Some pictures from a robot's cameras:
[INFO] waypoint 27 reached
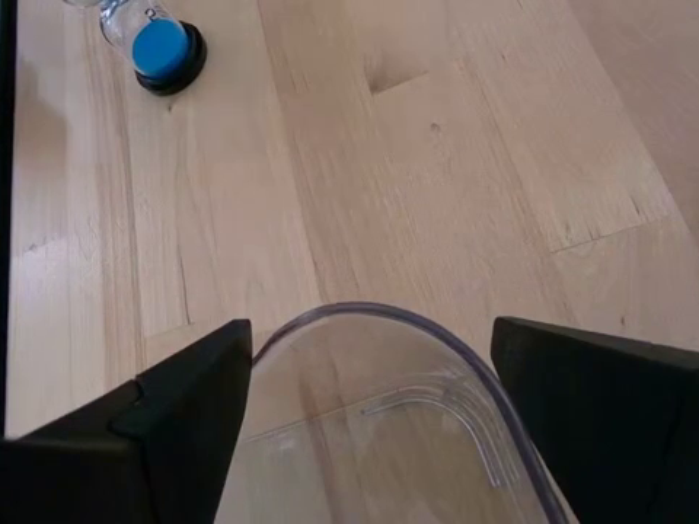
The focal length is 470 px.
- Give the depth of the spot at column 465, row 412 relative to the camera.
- Approx. 179 millimetres.
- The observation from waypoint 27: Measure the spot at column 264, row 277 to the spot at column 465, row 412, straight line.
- Approx. 105 millimetres.
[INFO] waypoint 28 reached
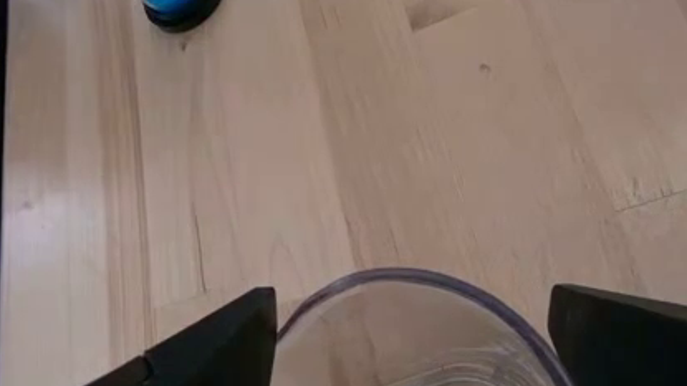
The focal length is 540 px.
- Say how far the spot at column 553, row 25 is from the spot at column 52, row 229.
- Approx. 252 millimetres.
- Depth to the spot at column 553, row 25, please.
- Approx. 209 millimetres.
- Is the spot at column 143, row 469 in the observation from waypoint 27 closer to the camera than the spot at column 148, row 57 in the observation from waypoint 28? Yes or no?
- Yes.
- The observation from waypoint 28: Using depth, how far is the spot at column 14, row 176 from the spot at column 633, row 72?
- Approx. 305 millimetres.
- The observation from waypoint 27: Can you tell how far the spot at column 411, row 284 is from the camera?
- Approx. 199 millimetres.
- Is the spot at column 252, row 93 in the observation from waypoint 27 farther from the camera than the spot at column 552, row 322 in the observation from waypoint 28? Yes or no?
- Yes.
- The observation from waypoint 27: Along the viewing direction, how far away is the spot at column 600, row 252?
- Approx. 181 millimetres.
